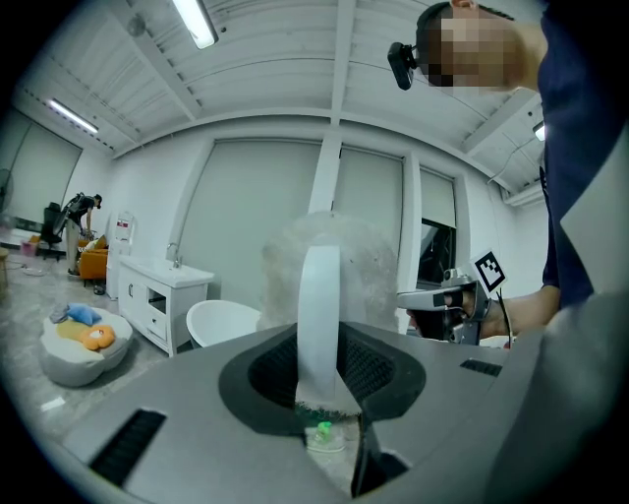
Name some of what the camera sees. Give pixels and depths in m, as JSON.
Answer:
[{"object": "flat white handle", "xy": [319, 326], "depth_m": 0.079}]

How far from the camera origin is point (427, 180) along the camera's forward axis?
1538mm

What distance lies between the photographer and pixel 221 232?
146.9 cm

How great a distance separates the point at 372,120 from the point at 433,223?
1.40 m

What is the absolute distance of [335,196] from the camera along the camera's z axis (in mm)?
1506

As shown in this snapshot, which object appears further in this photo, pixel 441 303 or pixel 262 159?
pixel 262 159

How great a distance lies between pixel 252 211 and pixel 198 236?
744 mm

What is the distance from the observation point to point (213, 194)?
1.53m

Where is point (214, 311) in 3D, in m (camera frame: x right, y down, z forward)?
(-0.770, 0.461, 0.967)

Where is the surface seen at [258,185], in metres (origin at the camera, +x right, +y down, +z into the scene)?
(-0.628, -0.739, 1.523)

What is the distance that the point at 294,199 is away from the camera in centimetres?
149.4

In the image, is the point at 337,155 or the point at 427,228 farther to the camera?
the point at 427,228

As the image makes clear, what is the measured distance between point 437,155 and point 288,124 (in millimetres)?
1877

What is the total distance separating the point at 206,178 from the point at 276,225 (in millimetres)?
1225

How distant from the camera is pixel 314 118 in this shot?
55.63 inches

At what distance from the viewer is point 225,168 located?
1.56 meters

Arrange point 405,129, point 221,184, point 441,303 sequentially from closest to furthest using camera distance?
point 441,303, point 405,129, point 221,184

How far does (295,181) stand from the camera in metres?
1.52
